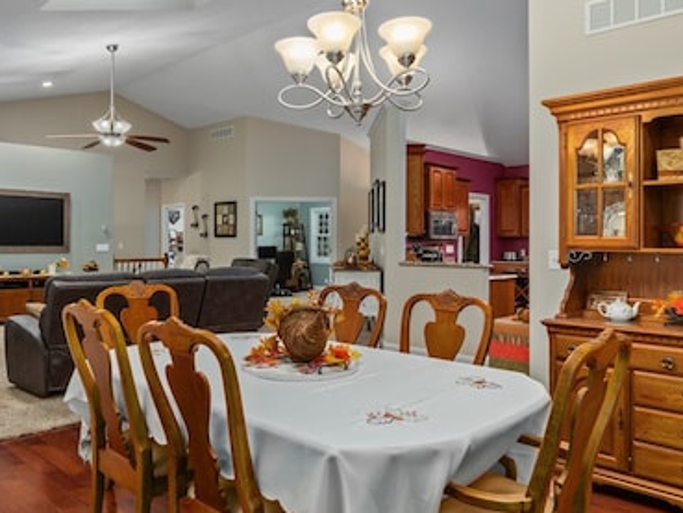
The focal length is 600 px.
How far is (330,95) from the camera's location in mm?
2916

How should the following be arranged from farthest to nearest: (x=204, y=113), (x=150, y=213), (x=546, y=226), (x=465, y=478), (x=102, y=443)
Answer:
1. (x=150, y=213)
2. (x=204, y=113)
3. (x=546, y=226)
4. (x=102, y=443)
5. (x=465, y=478)

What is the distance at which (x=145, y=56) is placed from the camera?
773 centimetres

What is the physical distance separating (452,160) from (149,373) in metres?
7.93

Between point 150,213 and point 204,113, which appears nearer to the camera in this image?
point 204,113

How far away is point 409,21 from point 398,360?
1.48 meters

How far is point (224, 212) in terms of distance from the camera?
1069cm

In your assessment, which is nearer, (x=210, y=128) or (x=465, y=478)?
(x=465, y=478)

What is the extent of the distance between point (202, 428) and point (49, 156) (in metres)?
8.77

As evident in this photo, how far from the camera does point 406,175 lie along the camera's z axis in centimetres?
771

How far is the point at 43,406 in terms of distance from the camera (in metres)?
4.44

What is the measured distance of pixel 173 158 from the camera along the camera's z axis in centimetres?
1123

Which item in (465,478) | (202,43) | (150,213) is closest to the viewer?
(465,478)

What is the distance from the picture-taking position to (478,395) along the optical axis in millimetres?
2059

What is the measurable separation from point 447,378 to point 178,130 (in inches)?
399

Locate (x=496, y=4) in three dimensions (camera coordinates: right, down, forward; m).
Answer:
(1.42, -2.32, 5.44)

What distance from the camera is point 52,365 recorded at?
4.50m

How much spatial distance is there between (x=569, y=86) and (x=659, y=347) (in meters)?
1.54

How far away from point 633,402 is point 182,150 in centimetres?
995

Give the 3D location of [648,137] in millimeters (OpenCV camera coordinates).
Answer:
(1587, -618, 3125)

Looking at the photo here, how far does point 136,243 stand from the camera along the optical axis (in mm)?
10583

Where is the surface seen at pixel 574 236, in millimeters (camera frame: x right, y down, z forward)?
(1262, -115, 3285)

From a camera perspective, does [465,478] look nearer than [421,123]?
Yes
